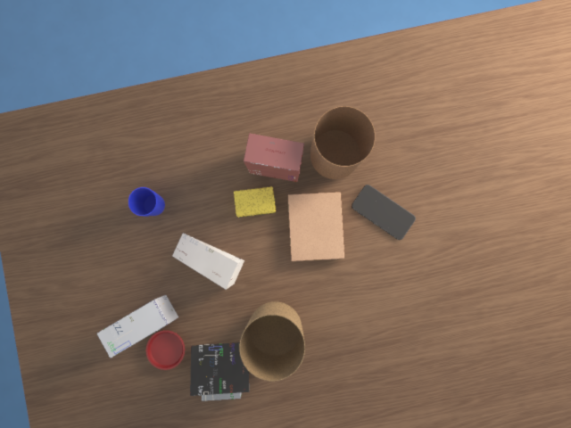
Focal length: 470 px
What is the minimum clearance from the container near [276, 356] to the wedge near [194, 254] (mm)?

78

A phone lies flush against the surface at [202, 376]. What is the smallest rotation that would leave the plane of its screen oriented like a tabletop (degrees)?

20

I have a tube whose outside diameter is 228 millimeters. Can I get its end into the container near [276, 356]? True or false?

false

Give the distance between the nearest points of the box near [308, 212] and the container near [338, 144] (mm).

33

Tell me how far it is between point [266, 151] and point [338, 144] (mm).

229

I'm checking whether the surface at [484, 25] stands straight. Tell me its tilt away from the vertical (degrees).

90

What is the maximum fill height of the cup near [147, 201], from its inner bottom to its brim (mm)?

85

